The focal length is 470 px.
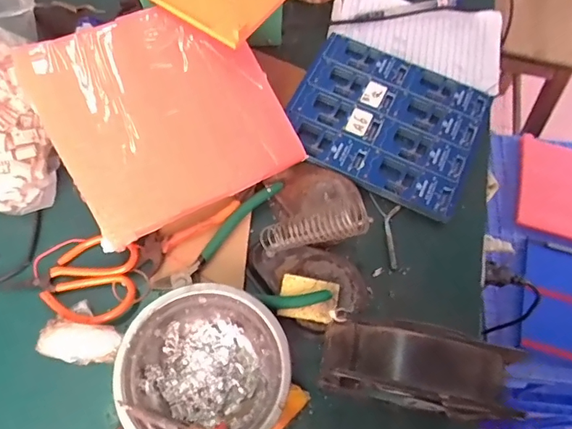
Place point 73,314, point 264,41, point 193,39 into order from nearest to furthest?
1. point 73,314
2. point 193,39
3. point 264,41

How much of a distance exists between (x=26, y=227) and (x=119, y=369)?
17.8cm

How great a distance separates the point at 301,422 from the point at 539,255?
0.583 meters

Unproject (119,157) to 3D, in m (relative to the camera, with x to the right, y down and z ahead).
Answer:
(-0.140, -0.048, 0.391)

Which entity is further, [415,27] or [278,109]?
[415,27]

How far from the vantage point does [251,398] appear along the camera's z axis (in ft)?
1.220

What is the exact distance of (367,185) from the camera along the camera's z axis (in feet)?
1.489

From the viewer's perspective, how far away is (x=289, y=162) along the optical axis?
0.432 metres

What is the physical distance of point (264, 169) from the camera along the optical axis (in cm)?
42.0

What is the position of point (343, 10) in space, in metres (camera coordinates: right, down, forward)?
(0.070, -0.247, 0.564)

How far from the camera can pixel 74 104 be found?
395 mm

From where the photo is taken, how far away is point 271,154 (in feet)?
1.388

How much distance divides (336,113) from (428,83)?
0.360 feet

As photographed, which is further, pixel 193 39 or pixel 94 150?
pixel 193 39

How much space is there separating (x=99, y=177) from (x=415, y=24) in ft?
1.362

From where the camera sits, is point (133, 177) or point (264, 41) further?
point (264, 41)

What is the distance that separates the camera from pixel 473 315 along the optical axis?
0.434m

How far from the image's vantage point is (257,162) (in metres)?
0.417

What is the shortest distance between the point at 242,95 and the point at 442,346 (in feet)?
0.903

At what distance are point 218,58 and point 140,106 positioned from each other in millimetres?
86

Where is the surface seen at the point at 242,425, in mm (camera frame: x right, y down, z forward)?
(-33, 162, 357)

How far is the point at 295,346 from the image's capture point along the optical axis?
39.5 cm

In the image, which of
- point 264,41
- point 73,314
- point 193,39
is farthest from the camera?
point 264,41
